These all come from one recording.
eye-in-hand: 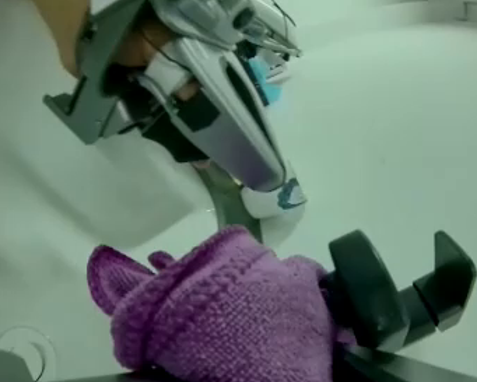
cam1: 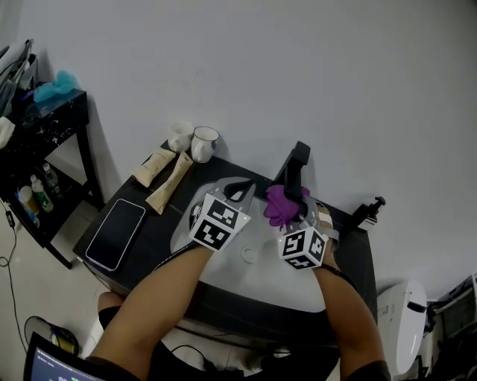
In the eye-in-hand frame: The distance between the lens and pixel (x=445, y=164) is 0.234 meters.
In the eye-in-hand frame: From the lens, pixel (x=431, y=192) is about 0.219 meters away.
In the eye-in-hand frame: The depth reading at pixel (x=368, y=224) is 0.247 meters.
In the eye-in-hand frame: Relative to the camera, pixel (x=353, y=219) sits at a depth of 0.269 meters.
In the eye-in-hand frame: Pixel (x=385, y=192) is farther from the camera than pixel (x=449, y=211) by 0.085 meters.
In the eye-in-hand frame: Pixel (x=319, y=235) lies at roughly 0.283 meters from the camera.
